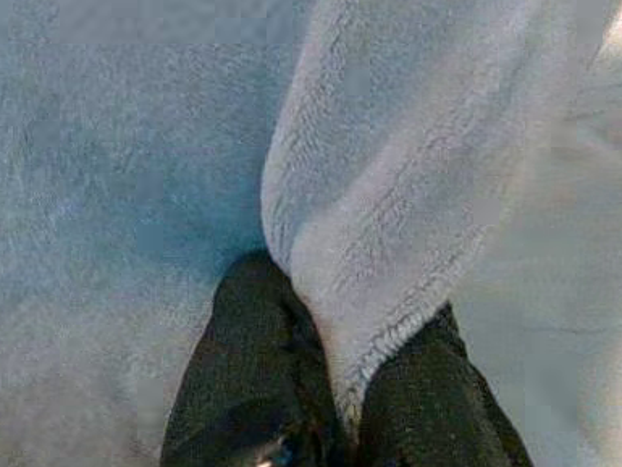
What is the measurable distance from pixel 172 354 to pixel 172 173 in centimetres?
2.5

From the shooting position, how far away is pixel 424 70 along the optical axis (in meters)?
0.077

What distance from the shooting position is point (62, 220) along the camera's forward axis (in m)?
0.087

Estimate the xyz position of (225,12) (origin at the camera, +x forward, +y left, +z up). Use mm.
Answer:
(82, 11, 28)

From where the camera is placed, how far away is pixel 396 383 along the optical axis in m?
0.067

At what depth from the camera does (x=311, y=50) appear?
0.260 feet

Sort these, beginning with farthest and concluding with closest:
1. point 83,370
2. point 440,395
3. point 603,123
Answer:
point 603,123 → point 83,370 → point 440,395

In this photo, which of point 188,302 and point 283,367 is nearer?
point 283,367

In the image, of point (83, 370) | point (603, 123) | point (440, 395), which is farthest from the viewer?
point (603, 123)

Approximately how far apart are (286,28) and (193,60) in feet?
0.042

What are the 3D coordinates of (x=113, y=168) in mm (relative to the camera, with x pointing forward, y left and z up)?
(87, 27, 9)

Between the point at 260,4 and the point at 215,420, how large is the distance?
1.99 inches

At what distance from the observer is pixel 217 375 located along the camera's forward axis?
0.068 metres

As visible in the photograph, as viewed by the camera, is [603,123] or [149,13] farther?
[603,123]

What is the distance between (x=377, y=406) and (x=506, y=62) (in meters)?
0.042

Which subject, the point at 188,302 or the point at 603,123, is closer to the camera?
the point at 188,302

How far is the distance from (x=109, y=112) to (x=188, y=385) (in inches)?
1.52

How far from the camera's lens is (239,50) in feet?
0.274

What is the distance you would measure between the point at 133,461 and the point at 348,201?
0.044 meters

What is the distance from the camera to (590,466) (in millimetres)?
203

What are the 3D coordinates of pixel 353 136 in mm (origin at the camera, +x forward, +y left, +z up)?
(79, -5, 12)

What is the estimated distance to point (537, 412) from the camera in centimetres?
21.8

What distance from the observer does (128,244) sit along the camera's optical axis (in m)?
0.089
